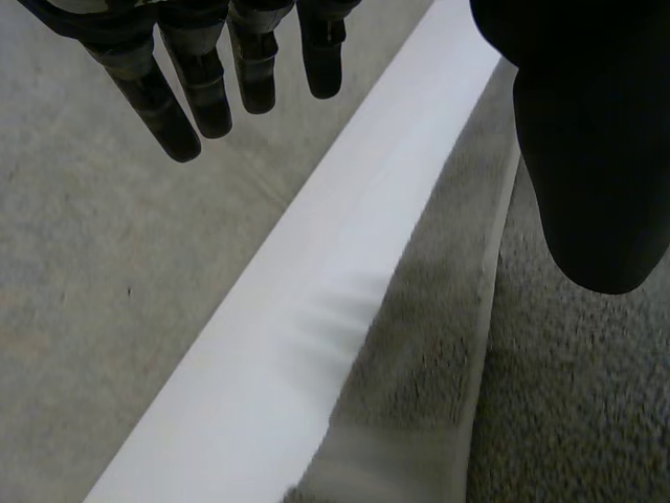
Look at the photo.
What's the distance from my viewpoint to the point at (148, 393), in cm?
49.5 cm or so.
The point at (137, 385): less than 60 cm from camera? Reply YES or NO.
YES
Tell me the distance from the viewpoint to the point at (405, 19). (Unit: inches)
About 26.8 in.
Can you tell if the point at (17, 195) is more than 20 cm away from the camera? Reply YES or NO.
YES
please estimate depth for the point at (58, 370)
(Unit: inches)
It's about 17.5 in away.
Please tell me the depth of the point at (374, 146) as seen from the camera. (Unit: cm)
Around 53.4 cm.
